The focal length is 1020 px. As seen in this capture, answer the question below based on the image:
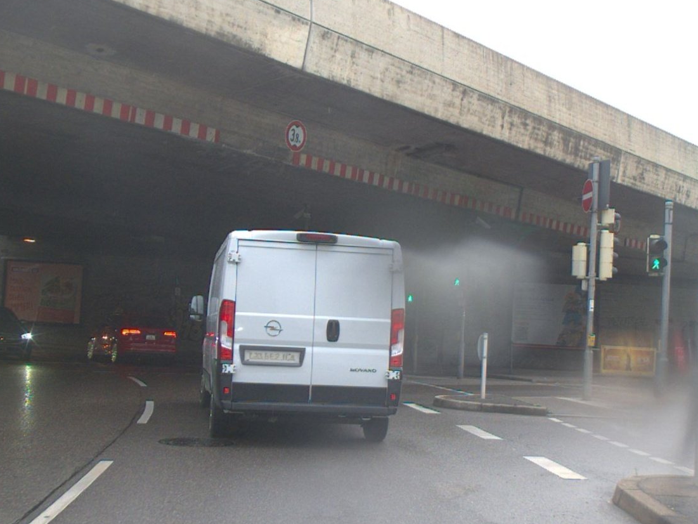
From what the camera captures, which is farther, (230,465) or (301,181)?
(301,181)

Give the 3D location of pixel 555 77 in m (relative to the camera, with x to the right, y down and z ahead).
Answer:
(4.71, -4.02, 23.37)

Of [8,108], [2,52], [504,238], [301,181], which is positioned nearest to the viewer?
[2,52]

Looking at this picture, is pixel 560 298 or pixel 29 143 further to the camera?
pixel 560 298

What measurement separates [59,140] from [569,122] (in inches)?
448

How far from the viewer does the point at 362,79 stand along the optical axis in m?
18.3

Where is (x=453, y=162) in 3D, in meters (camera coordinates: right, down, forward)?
(2.48, -2.24, 24.23)

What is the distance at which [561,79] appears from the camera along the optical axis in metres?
23.6

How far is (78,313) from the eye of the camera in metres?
46.4

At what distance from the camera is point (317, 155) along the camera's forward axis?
21077 mm

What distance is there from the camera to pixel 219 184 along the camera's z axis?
975 inches

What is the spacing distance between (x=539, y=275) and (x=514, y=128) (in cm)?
2313

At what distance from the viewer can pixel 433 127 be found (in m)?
21.6

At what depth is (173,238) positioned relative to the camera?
3933 centimetres

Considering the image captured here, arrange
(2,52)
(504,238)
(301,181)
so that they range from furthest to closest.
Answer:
(504,238) → (301,181) → (2,52)

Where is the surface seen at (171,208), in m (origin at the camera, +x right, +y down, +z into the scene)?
(-5.35, -1.53, 31.00)

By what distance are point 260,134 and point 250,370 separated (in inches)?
404

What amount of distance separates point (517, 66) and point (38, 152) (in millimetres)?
10314

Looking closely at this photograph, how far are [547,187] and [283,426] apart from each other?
17.6m

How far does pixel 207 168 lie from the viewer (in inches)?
874

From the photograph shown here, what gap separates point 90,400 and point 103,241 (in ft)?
97.7

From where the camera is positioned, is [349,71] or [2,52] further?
[349,71]

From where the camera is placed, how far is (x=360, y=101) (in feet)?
64.4
